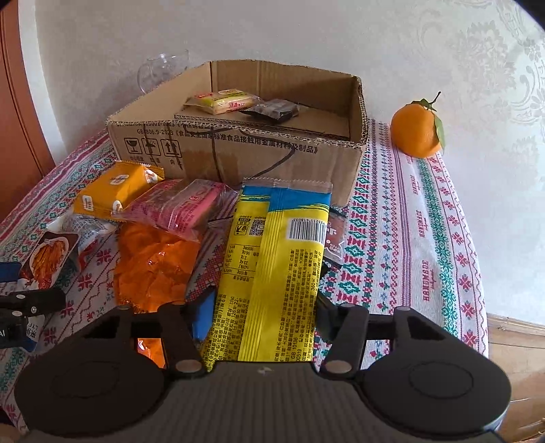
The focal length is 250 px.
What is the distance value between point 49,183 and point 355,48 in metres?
0.516

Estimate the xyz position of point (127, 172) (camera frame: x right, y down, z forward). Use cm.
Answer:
(-12.9, -5.8, 21.1)

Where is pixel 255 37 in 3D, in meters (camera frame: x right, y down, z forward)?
(-0.015, -0.345, 0.349)

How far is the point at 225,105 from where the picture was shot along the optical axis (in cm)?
32.0

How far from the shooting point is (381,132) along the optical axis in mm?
368

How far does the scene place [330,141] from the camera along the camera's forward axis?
0.176 meters

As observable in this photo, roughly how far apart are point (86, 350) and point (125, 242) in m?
0.151

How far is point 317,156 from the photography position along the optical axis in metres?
0.183

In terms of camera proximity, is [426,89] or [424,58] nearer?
[424,58]

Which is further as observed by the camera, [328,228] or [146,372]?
[328,228]

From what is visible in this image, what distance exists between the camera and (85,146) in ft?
1.049

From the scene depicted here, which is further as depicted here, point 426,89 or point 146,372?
point 426,89

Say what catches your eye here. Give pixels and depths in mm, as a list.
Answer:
- yellow wafer pack (221, 101): 315 mm
- yellow packet (276, 269): 133 mm
- box (238, 150): 198 mm
- orange fruit (417, 130): 287 mm
- dark packet (276, 111): 301 mm

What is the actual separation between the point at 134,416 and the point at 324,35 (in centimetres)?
47.4

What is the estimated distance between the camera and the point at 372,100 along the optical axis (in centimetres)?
37.0

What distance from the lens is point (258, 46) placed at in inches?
14.20

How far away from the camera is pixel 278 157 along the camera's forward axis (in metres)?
0.194

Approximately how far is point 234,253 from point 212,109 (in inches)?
9.98
